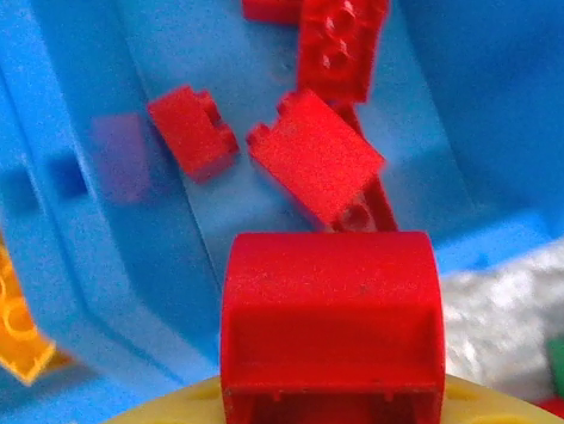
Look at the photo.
Between the red brick @ column 332, row 344 and the spot at pixel column 464, row 53, the distance is 15.5 cm.
The camera depth at the red brick @ column 332, row 344 is 6.7 cm.
Measured in 3D, the distance from the spot at pixel column 525, row 105 to the spot at pixel column 95, row 189 is 13.6 cm.
The spot at pixel column 469, row 340 is farther from the camera than the spot at pixel column 363, row 380 by 15.3 cm.
The spot at pixel column 464, row 53 is at a depth of 18.1 cm.
As far as I can tell, the spot at pixel column 358, row 54 is 19.4 cm from the camera.
